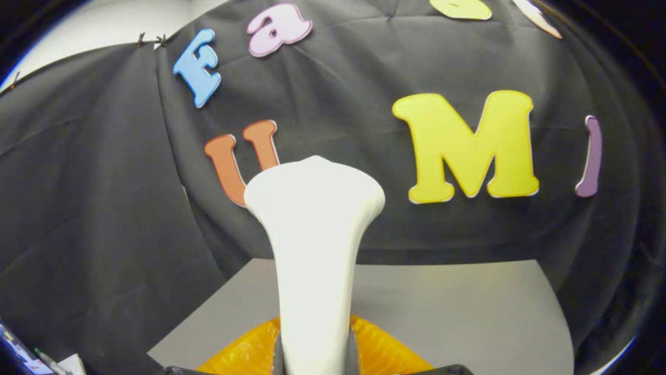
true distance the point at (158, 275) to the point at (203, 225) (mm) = 295
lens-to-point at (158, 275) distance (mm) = 641
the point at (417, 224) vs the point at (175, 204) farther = point at (175, 204)
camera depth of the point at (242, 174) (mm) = 703
